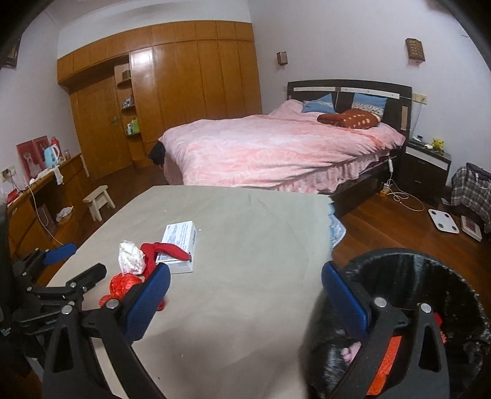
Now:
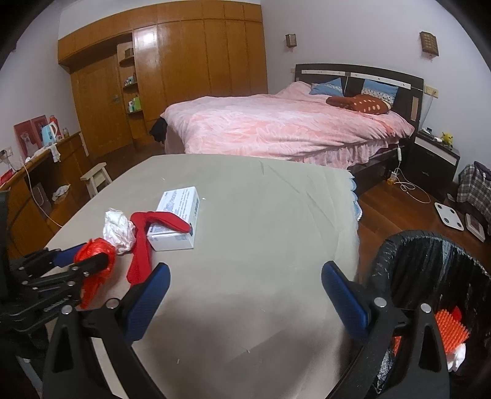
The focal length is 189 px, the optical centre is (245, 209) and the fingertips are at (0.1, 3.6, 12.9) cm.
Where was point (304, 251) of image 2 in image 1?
[280, 274]
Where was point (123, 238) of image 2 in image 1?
[136, 265]
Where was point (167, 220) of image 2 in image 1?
[171, 251]
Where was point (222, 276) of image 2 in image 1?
[214, 294]
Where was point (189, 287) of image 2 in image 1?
[188, 304]
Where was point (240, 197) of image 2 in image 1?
[230, 228]
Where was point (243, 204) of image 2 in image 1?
[232, 234]
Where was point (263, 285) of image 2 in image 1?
[247, 303]
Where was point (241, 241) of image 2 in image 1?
[230, 266]
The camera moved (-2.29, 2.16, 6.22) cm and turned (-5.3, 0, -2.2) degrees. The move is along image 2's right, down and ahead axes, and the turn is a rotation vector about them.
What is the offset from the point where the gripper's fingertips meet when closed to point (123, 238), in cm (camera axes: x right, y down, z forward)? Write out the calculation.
Match in image 1: (136, 265)
Lens distortion: too large to triangulate
Estimated depth ≈ 20.5 cm
Right of the camera ≈ -15.8 cm
Down from the camera ≈ 3.8 cm
Offset = (right, down, depth) - fingertips = (-15.8, 3.8, 20.5) - (0.1, 3.6, 12.9) = (-15.9, 0.2, 7.6) cm
Would closing now pinch that exact spot? no
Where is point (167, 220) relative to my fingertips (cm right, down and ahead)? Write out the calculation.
Match in image 1: (171, 251)
Lens distortion: too large to triangulate
Estimated depth ≈ 21.0 cm
Right of the camera ≈ -9.2 cm
Down from the camera ≈ 1.3 cm
Offset = (right, down, depth) - fingertips = (-9.2, 1.3, 21.0) - (0.1, 3.6, 12.9) = (-9.3, -2.3, 8.1) cm
Would closing now pinch that exact spot? no
